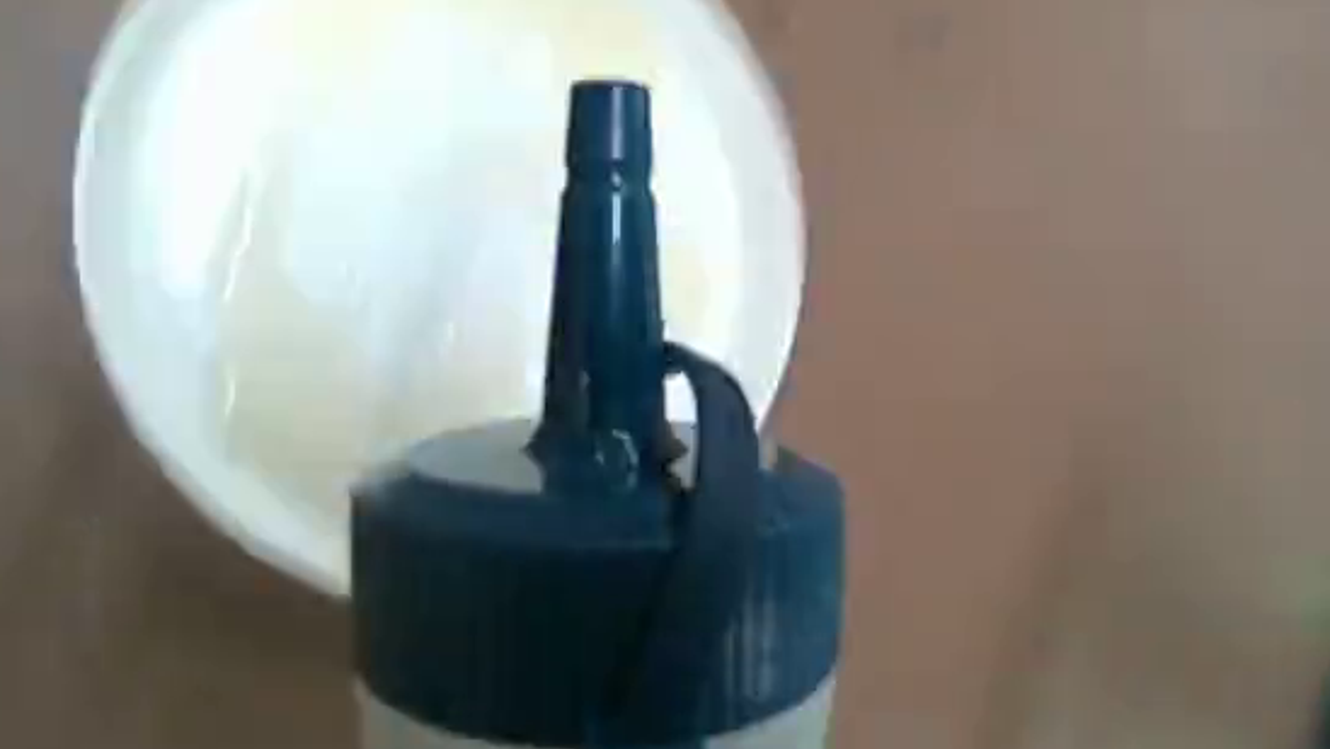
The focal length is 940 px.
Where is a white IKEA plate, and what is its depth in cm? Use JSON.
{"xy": [318, 183], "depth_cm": 22.4}
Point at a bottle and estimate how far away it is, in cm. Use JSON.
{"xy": [597, 587], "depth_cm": 8.2}
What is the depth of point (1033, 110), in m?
0.361
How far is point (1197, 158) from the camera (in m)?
0.417
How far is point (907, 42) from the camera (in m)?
0.327
